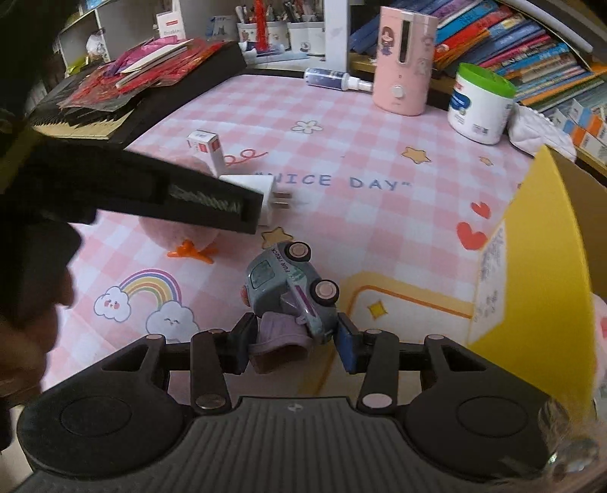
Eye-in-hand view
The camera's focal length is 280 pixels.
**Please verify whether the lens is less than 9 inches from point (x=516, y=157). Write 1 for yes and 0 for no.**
0

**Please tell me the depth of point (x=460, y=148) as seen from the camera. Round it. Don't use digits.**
Thirteen inches.

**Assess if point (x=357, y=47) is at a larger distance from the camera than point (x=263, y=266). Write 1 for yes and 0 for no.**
1

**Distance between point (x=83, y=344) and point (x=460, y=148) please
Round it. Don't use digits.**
Nineteen inches.

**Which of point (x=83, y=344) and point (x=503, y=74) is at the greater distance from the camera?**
Point (x=503, y=74).

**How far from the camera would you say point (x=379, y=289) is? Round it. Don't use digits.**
Eight inches.

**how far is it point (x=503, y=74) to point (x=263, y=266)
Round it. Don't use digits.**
Twenty-two inches.

